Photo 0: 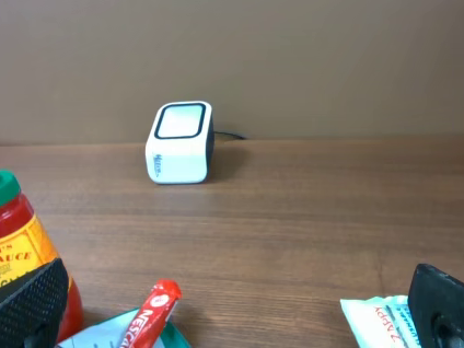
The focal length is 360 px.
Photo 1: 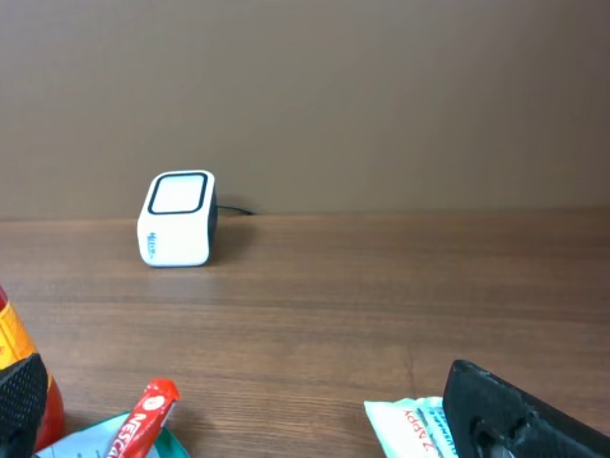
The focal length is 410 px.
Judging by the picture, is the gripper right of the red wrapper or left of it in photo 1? right
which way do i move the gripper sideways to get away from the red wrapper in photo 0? right
